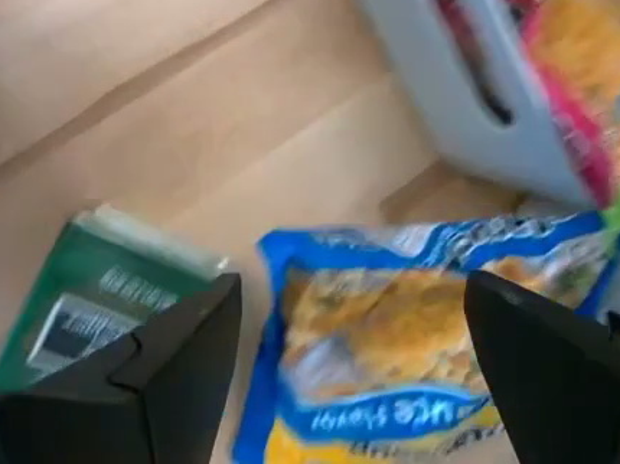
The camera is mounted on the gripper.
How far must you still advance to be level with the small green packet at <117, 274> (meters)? Looks like 0.032m.
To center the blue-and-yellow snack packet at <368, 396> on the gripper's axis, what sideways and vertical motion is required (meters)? Move the gripper 0.007m right and 0.050m down.
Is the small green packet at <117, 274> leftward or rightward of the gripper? My answer: left.
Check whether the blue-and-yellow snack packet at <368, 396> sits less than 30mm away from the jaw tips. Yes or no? No
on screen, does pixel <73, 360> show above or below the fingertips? In the photo, pixel <73, 360> is below the fingertips.
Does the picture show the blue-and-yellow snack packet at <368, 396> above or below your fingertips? In the picture, the blue-and-yellow snack packet at <368, 396> is below the fingertips.
